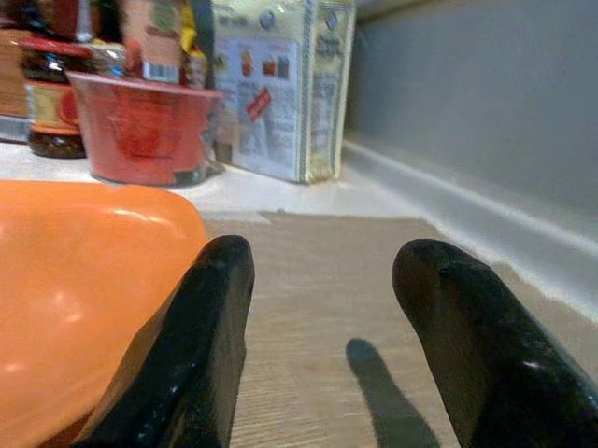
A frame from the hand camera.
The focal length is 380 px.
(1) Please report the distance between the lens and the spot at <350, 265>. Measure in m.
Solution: 0.22 metres
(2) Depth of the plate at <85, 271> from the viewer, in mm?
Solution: 162 millimetres
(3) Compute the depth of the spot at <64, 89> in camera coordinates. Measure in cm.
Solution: 35 centimetres
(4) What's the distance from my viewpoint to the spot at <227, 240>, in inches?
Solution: 4 inches
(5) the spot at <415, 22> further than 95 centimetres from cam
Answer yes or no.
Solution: no
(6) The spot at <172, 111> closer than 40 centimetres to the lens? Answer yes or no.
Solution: yes
